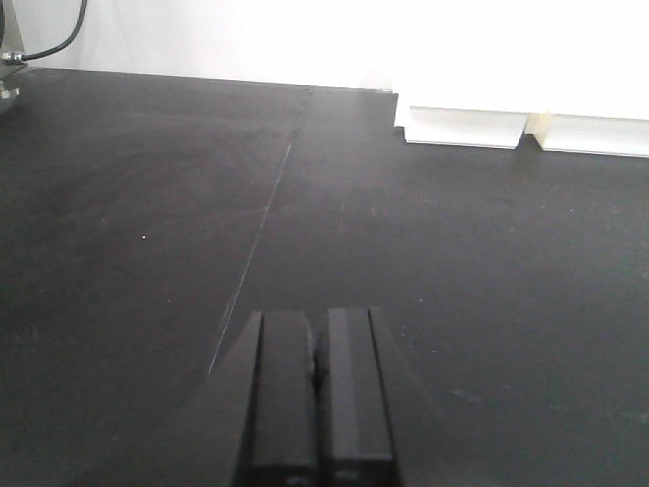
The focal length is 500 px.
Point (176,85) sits 759 mm from the camera.
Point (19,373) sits 296 mm from the camera.
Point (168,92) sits 729 mm from the camera.
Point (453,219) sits 456 mm from the camera.
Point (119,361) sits 305 mm from the camera.
